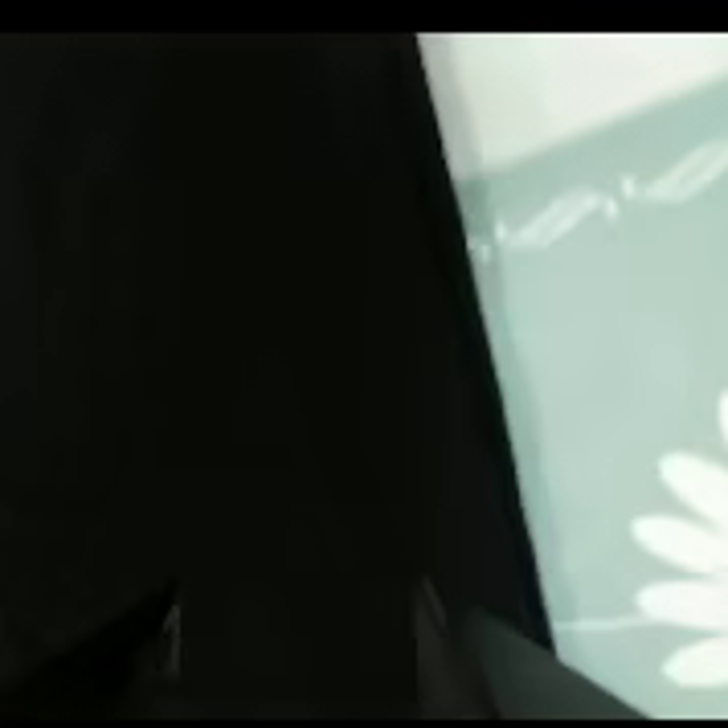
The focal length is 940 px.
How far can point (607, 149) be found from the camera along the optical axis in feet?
0.799

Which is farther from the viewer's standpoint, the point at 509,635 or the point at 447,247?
the point at 447,247

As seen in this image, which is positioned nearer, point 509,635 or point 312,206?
point 509,635

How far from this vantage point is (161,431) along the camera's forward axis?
0.944ft

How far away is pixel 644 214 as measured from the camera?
242 millimetres

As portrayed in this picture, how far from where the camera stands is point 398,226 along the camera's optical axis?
264 millimetres

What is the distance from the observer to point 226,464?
280 millimetres

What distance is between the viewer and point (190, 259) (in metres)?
0.282

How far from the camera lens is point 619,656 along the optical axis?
10.49 inches

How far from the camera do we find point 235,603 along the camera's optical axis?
0.280 m

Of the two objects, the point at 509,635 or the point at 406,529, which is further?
the point at 406,529

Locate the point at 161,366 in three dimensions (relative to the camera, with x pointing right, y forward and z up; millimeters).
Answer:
(-63, 287, -1)

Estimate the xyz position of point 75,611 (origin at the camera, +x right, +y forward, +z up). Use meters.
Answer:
(-0.096, 0.303, -0.083)

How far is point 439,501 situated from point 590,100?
11.2 cm

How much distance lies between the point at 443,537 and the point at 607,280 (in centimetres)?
8.3

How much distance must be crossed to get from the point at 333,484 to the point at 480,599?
0.173ft

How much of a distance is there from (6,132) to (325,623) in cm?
18.9

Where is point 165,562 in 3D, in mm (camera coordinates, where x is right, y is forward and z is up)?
(-62, 289, -63)

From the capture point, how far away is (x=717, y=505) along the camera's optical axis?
0.822 ft

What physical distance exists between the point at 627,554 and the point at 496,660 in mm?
122

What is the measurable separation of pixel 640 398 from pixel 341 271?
8.8 cm
